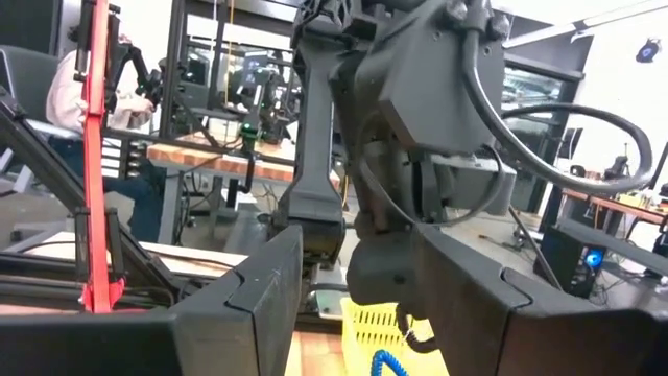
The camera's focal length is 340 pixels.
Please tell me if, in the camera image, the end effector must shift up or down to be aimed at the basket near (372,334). Down
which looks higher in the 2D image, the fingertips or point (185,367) The fingertips
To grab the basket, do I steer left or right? Right
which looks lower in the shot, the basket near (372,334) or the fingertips The basket near (372,334)
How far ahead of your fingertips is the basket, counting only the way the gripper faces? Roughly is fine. 8 inches
